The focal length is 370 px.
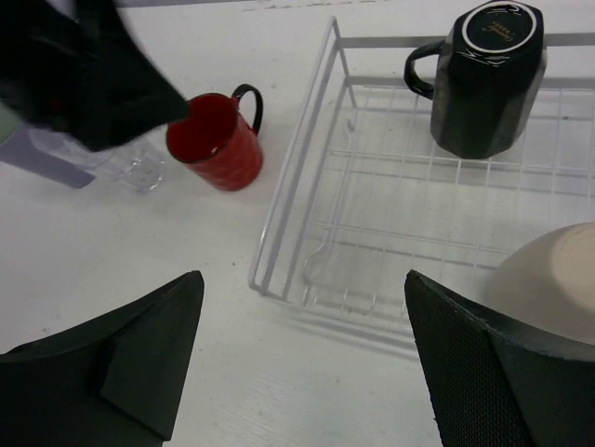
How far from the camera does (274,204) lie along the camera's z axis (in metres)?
0.273

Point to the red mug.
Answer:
(216, 140)

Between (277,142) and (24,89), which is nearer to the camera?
(24,89)

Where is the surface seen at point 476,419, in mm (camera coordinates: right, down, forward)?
(42, 46, 88)

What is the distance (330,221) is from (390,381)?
17.3cm

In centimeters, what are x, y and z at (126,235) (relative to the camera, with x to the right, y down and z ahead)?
(-23.5, 0.8, 48.1)

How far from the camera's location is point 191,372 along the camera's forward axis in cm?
39.5

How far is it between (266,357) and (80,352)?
32.7 centimetres

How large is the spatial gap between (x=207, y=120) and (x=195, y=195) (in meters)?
0.096

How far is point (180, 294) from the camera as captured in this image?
124 millimetres

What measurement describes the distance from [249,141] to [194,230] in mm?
133

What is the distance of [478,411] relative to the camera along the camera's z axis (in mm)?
87

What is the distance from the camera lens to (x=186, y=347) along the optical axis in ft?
0.424

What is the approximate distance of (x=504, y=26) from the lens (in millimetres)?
252

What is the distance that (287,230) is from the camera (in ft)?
1.374

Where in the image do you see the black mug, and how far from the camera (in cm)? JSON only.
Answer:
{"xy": [488, 74], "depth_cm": 25.2}

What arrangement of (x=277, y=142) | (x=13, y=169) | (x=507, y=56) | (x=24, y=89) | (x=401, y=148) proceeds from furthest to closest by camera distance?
(x=13, y=169) > (x=277, y=142) > (x=401, y=148) > (x=507, y=56) > (x=24, y=89)

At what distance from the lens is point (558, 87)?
0.358 metres

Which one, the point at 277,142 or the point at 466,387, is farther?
the point at 277,142
